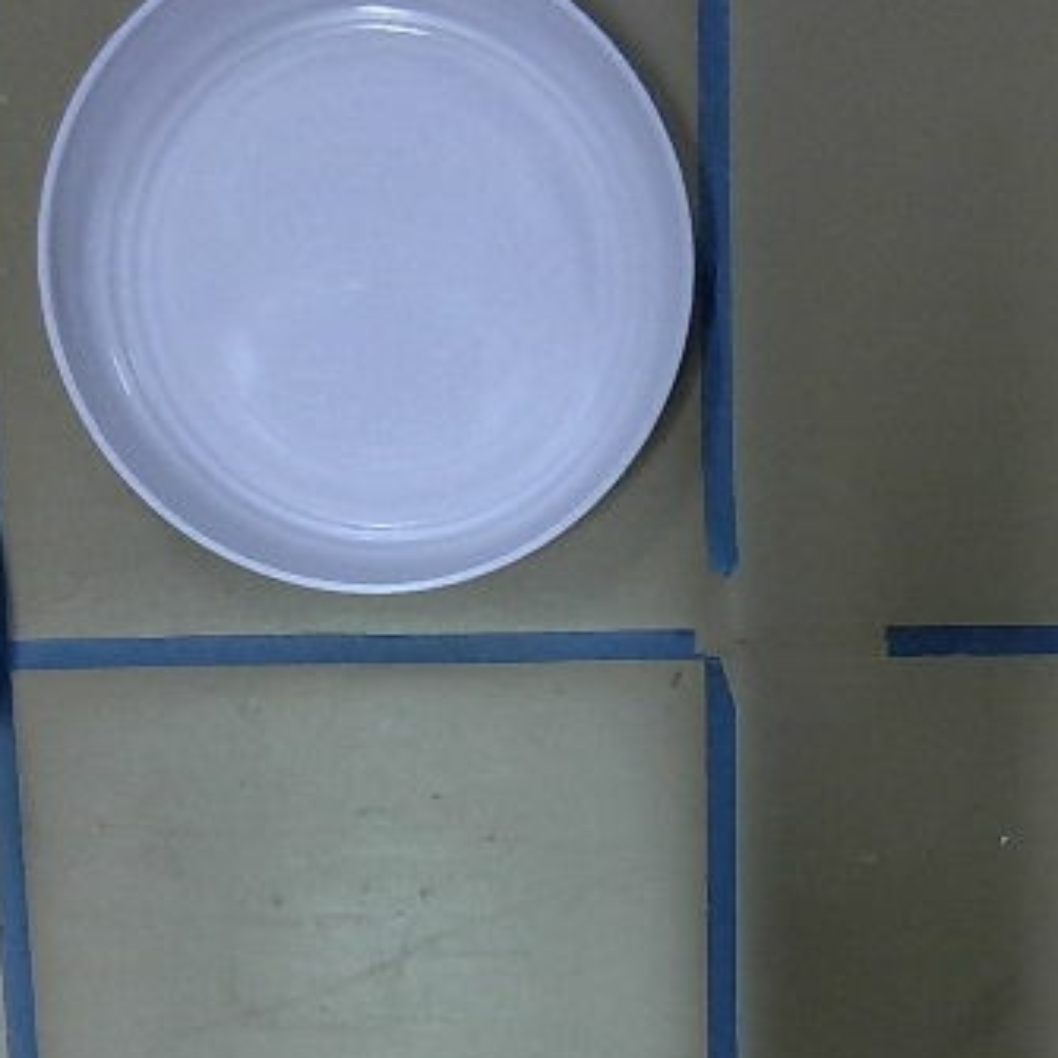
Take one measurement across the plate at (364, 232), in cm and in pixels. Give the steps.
Real span ~ 19.9 cm
Edge pixels: (42, 279), (690, 279)
Span in pixels = 690 - 42 = 648 px
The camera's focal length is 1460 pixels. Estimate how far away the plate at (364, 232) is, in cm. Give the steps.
Depth = focal length * real span / span in pixels = 1460 * 19.9 / 648 = 44.8 cm
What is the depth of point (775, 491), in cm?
48.3
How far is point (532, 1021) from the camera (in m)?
0.50
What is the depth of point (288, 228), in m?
0.46
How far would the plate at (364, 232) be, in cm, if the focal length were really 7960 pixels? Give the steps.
Depth = focal length * real span / span in pixels = 7960 * 19.9 / 648 = 244.5 cm
